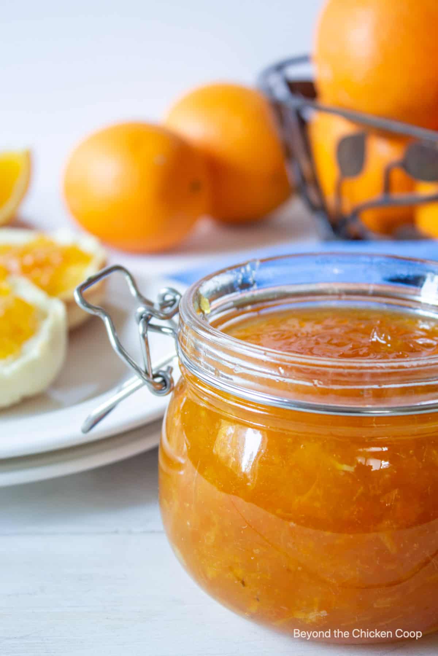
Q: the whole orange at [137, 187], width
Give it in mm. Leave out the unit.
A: 78
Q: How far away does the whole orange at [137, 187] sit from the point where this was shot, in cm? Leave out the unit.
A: 56.2
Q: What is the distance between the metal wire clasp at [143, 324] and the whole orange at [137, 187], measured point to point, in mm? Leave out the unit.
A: 242
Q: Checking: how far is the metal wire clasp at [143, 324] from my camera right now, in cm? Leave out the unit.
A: 33.2
